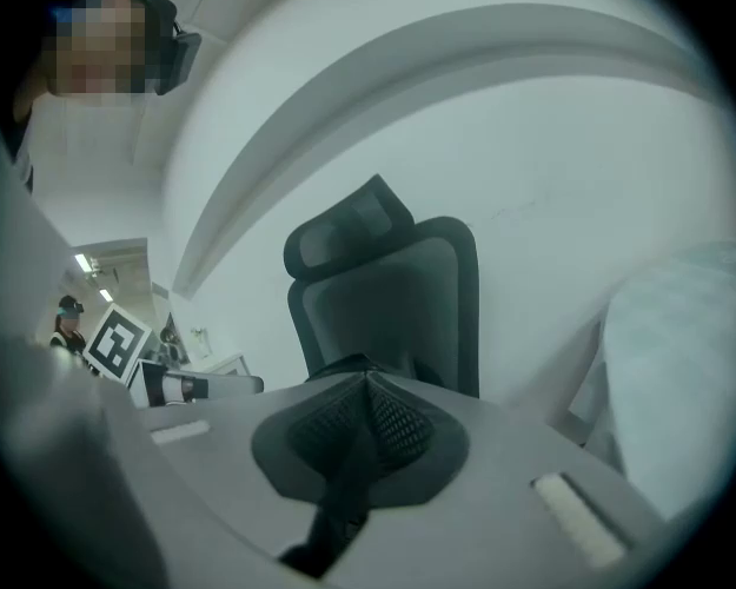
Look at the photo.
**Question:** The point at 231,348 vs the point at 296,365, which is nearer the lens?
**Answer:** the point at 296,365

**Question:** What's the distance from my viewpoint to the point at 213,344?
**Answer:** roughly 125.4 cm

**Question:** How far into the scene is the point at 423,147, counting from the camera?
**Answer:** roughly 36.8 cm

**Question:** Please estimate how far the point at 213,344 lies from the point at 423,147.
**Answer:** roughly 192.8 cm

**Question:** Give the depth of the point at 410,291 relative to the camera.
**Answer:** roughly 38.1 cm

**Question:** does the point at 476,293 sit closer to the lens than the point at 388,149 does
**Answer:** yes

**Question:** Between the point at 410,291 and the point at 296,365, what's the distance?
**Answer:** roughly 65.4 cm

